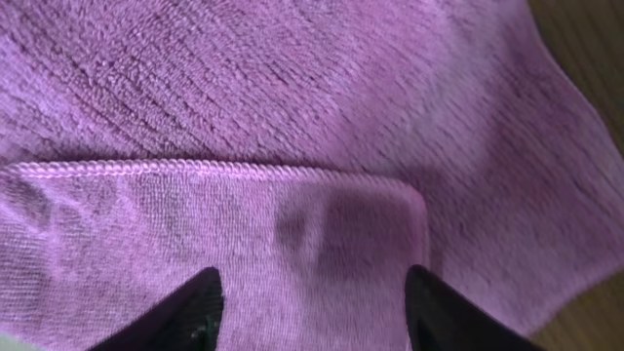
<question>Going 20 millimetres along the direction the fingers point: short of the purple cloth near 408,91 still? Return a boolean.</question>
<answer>true</answer>
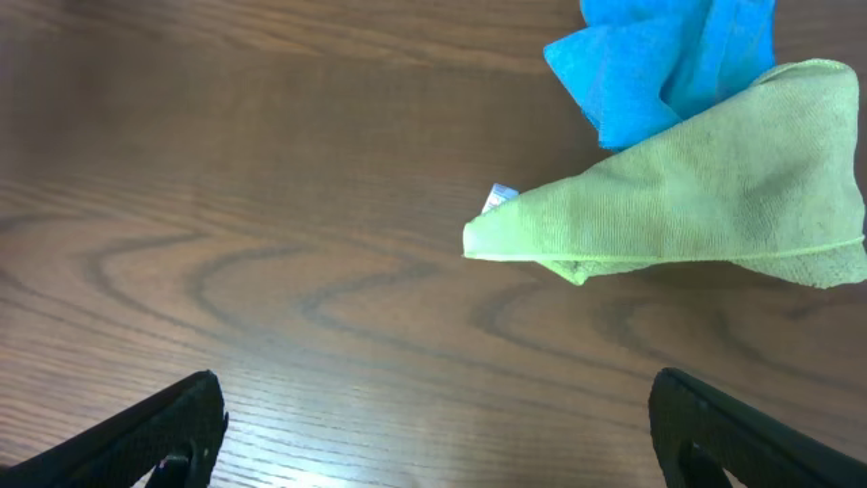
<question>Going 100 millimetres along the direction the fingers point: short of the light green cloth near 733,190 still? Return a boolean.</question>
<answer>true</answer>
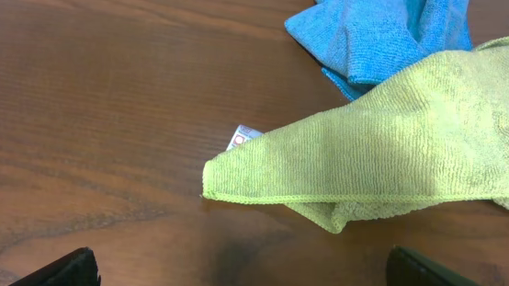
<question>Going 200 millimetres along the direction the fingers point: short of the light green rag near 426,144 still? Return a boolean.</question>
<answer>false</answer>
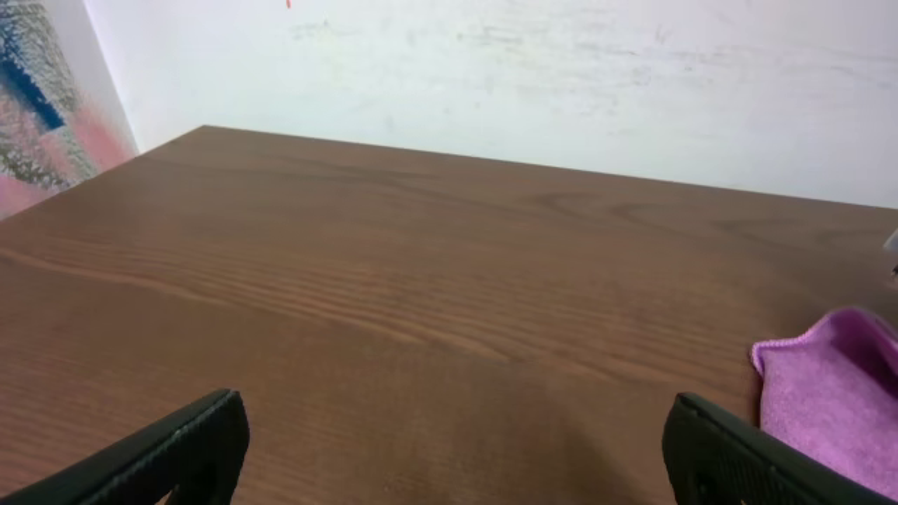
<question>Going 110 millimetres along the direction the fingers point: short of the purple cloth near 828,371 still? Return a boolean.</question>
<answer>true</answer>
